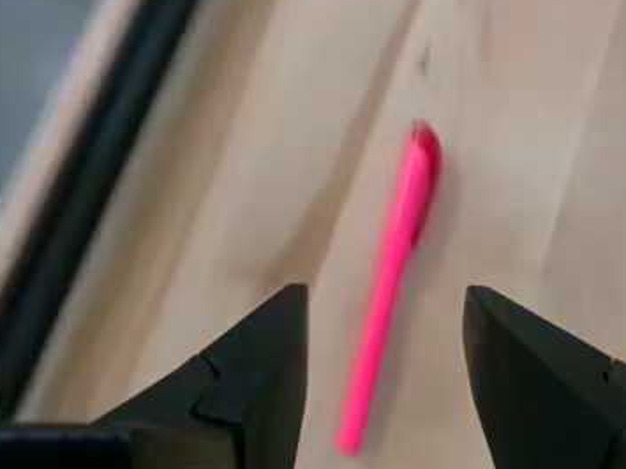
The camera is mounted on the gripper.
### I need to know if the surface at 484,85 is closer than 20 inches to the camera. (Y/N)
Y

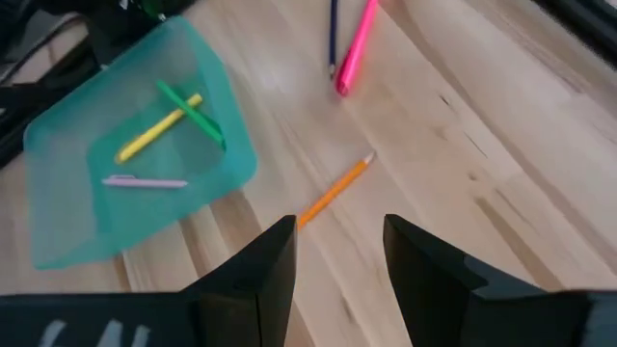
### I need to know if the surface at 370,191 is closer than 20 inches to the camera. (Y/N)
Y

